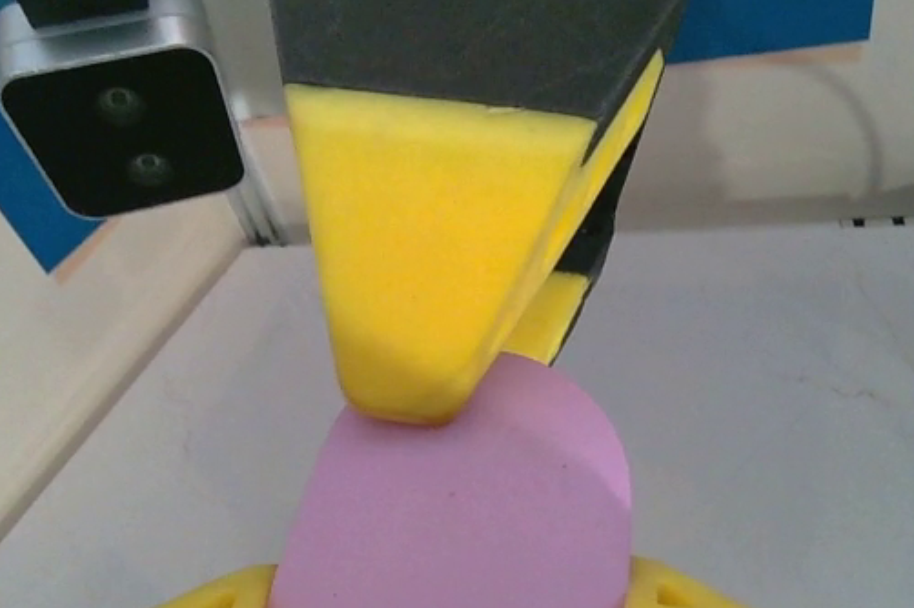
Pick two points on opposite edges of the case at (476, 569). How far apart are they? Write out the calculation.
Physical size ≈ 3.9 cm
Edge pixels: (279, 569), (629, 569)
Size in pixels = 629 − 279 = 350 px
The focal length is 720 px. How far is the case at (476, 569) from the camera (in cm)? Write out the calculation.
Depth = focal length × physical size / size in pixels = 720 × 3.9 / 350 = 8.0 cm
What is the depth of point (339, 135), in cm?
7.6
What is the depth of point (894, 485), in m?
0.414
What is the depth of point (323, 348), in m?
0.665
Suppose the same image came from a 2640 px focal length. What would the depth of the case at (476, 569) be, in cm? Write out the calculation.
Depth = focal length × physical size / size in pixels = 2640 × 3.9 / 350 = 29.4 cm
